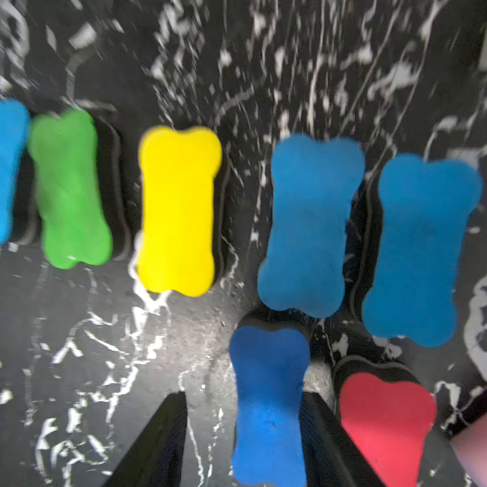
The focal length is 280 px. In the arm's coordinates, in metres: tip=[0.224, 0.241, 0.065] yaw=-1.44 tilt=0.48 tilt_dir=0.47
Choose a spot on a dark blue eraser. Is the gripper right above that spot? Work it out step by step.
Dark blue eraser: at (269, 409)
Where the gripper would land: (254, 378)
Offset right in the image ≈ 0.006 m
Offset up in the image ≈ -0.013 m
Image right, in the arm's axes = (cos(yaw), sin(yaw)) = (cos(-1.44), sin(-1.44)) = (0.130, -0.991)
Image up, in the arm's axes = (-sin(yaw), cos(yaw)) = (0.991, 0.130)
Move = offset right · image right + offset up · image up = 0.006 · (0.130, -0.991) + (-0.013) · (0.991, 0.130) = (-0.012, -0.008) m
Target = tip + move = (0.224, 0.241) + (-0.012, -0.008) = (0.212, 0.233) m
Distance to move = √((-0.012)² + (-0.008)²) = 0.014 m
Lined up (within 0.02 m)? 0.014 < 0.02, so yes
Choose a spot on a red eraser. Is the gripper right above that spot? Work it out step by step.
Red eraser: at (384, 425)
Where the gripper would land: (254, 378)
Offset right in the image ≈ 0.055 m
Offset up in the image ≈ -0.019 m
Image right, in the arm's axes = (cos(yaw), sin(yaw)) = (cos(-1.44), sin(-1.44)) = (0.130, -0.991)
Image up, in the arm's axes = (-sin(yaw), cos(yaw)) = (0.991, 0.130)
Move = offset right · image right + offset up · image up = 0.055 · (0.130, -0.991) + (-0.019) · (0.991, 0.130) = (-0.012, -0.057) m
Target = tip + move = (0.224, 0.241) + (-0.012, -0.057) = (0.212, 0.184) m
Distance to move = √((-0.012)² + (-0.057)²) = 0.058 m
Lined up (within 0.02 m)? 0.058 ≥ 0.02, so no
